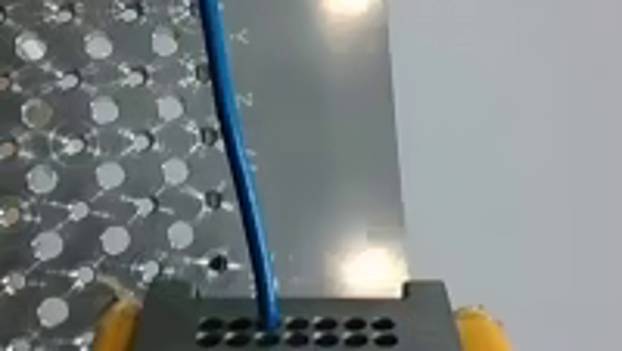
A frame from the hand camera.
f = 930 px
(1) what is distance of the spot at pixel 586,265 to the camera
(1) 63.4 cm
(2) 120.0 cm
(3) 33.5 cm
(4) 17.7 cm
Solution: (3)
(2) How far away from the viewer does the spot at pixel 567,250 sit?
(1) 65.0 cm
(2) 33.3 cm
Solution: (2)
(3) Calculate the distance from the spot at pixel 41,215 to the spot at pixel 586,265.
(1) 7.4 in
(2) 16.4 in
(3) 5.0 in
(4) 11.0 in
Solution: (1)
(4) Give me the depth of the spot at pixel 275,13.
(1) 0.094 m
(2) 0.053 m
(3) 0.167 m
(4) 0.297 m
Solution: (4)
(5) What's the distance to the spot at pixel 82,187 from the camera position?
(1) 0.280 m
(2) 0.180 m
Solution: (1)
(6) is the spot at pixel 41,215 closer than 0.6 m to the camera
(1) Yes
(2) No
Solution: (1)
